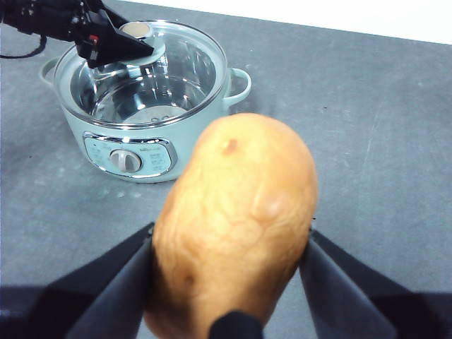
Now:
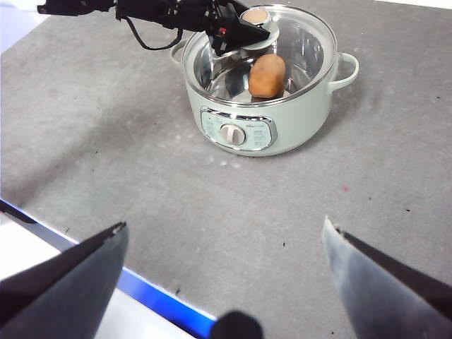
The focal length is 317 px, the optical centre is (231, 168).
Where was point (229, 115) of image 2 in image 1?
[120, 140]
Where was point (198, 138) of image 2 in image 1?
[87, 168]
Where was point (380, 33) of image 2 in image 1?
[267, 50]
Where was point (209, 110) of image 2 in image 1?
[94, 136]
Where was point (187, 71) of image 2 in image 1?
[61, 93]
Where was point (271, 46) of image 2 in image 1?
[160, 63]
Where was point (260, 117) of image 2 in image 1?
[156, 139]
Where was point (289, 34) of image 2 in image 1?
[178, 51]
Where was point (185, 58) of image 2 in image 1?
[58, 78]
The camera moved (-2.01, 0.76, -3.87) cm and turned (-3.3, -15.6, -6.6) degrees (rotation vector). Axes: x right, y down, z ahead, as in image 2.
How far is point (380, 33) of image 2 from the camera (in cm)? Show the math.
Match in image 1: (267, 50)
Lens distortion: small
Without the rotation = (267, 50) rotated by (3.3, 15.6, 6.6) degrees = (378, 29)
Disparity in y = 29 − 33 = -4 px, too small to triangulate
Depth by eye ≈ 67.8 cm
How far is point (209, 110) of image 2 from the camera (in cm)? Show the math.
Match in image 1: (94, 136)
Lens distortion: small
Without the rotation = (94, 136) rotated by (3.3, 15.6, 6.6) degrees = (192, 111)
Disparity in x = 192 − 209 = -17 px
Pixels from centre = 192 − 231 = -39 px
Depth = (focal length × move right − pixels from centre × move ahead) ÷ disparity = (317 × (-2.01) − (-39) × (-3.87)) ÷ (-17) = (-637.17 − 150.93) ÷ (-17) = -788.1 ÷ (-17) = 46.4 cm
